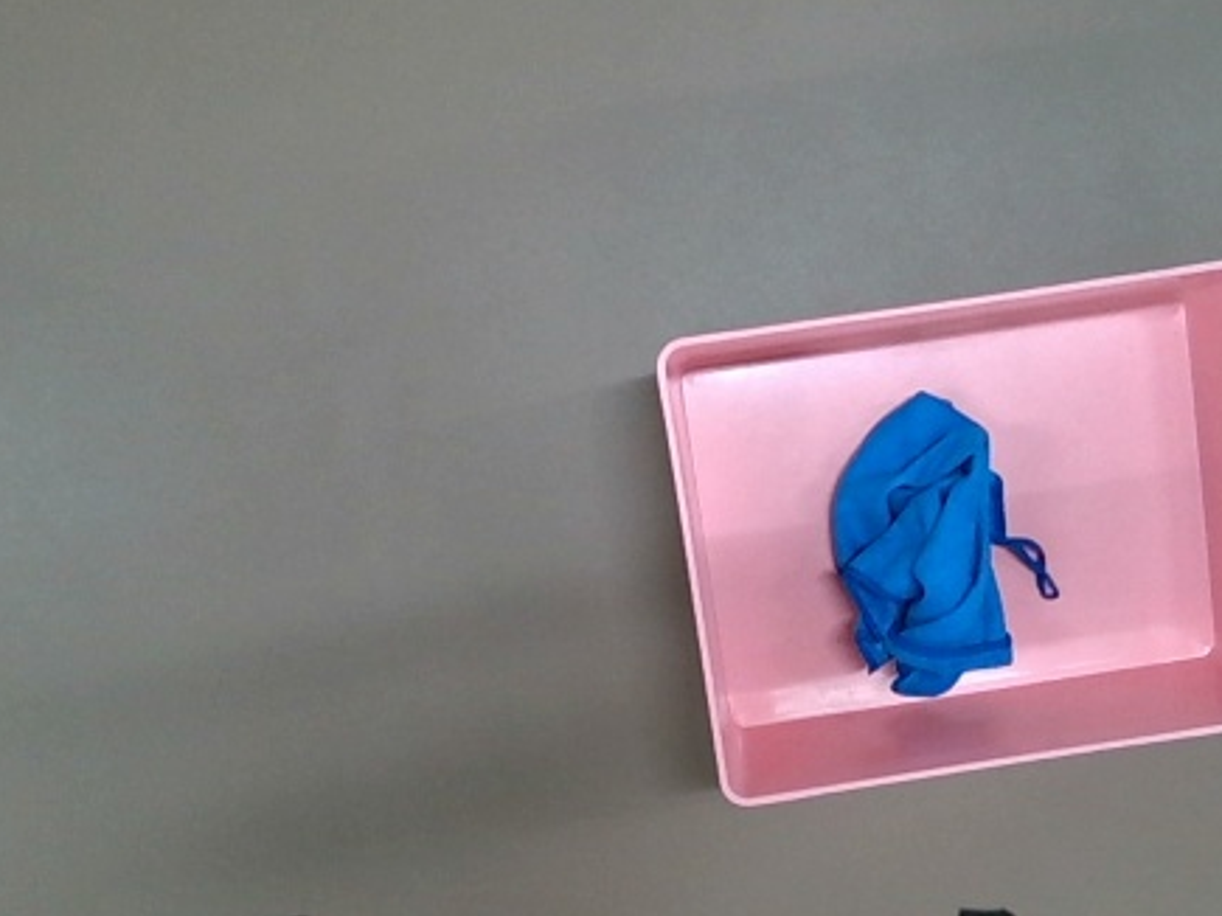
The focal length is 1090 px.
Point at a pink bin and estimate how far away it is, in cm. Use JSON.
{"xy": [1136, 400], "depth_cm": 63.4}
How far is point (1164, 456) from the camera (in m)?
0.639
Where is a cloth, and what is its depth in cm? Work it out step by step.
Position in the image: (917, 498)
Opposite edges: (869, 433), (984, 668)
Apparent size = √((984 − 869)² + (668 − 433)²) = 262 px
True size ≈ 14.9 cm
Depth = focal length × true size ÷ apparent size = 1090 × 14.9 ÷ 262 = 62.0 cm
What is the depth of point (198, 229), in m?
0.605
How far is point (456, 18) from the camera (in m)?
0.592
